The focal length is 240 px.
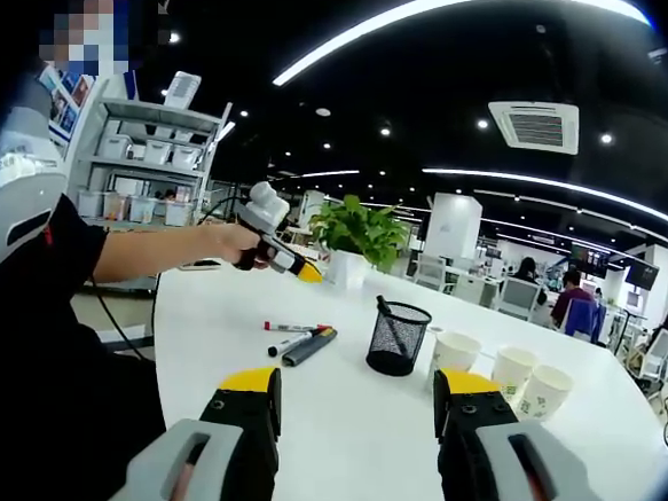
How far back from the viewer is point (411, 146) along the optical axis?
150.50 inches

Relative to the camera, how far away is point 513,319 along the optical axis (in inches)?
31.69

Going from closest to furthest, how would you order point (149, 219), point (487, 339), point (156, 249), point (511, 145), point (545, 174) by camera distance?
point (156, 249), point (487, 339), point (149, 219), point (511, 145), point (545, 174)

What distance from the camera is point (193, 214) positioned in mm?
2088

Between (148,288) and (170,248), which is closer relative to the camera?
(170,248)

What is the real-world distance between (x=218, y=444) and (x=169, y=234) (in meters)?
0.374

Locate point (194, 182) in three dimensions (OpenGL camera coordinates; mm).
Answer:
(-1559, 761, -2295)

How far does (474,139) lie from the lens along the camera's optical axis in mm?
2852

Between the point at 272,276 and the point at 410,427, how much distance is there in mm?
659

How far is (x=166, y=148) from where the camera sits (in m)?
1.796

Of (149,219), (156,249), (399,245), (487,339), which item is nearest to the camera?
(156,249)

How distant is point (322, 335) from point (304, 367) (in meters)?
0.095

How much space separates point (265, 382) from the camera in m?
0.089

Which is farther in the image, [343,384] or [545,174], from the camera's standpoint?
[545,174]

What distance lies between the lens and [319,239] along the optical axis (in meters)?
0.906

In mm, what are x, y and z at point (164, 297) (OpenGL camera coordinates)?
(-359, -93, -411)

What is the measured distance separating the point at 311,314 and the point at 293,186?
537.2 cm

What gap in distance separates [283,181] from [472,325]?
5.430 meters

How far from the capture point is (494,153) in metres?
2.961

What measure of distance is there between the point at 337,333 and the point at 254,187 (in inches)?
11.81

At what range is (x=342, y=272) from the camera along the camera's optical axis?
2.819 ft

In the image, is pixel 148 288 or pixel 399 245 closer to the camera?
pixel 399 245

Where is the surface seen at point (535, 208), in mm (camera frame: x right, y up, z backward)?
(4763, 1087, -4219)
